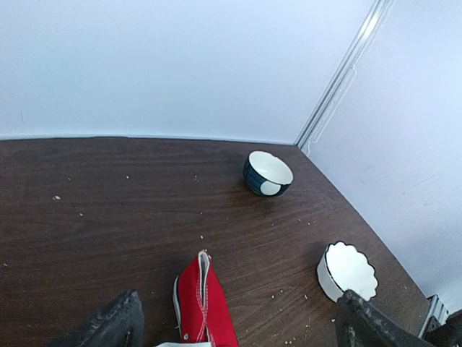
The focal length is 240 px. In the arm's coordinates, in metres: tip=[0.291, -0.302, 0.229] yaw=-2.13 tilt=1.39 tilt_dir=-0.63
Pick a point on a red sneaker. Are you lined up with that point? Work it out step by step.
Red sneaker: at (199, 301)
Where the gripper would land if lowered vertically: below the image
Gap right in the image ≈ 0.019 m
Gap up in the image ≈ 0.079 m
Image right, in the arm's axes = (cos(yaw), sin(yaw)) = (cos(-2.13), sin(-2.13)) = (-0.531, -0.848)
Image up, in the arm's axes = (-sin(yaw), cos(yaw)) = (0.848, -0.531)
Move = gap right * image right + gap up * image up = 0.019 * (-0.531, -0.848) + 0.079 * (0.848, -0.531) = (0.057, -0.058) m
New position = tip + move = (0.291, -0.302) + (0.057, -0.058) = (0.348, -0.360) m
Distance to move = sqrt(0.057^2 + (-0.058)^2) = 0.081 m
Lined up (within 0.02 m)? 0.081 >= 0.02, so no
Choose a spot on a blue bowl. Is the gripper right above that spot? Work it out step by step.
Blue bowl: at (262, 181)
Where the gripper would land if lowered vertically: below the image
Gap right in the image ≈ 0.114 m
Gap up in the image ≈ 0.357 m
Image right, in the arm's axes = (cos(yaw), sin(yaw)) = (cos(-2.13), sin(-2.13)) = (-0.531, -0.848)
Image up, in the arm's axes = (-sin(yaw), cos(yaw)) = (0.848, -0.531)
Move = gap right * image right + gap up * image up = 0.114 * (-0.531, -0.848) + 0.357 * (0.848, -0.531) = (0.242, -0.286) m
New position = tip + move = (0.291, -0.302) + (0.242, -0.286) = (0.533, -0.588) m
Distance to move = sqrt(0.242^2 + (-0.286)^2) = 0.375 m
Lined up (within 0.02 m)? 0.375 >= 0.02, so no
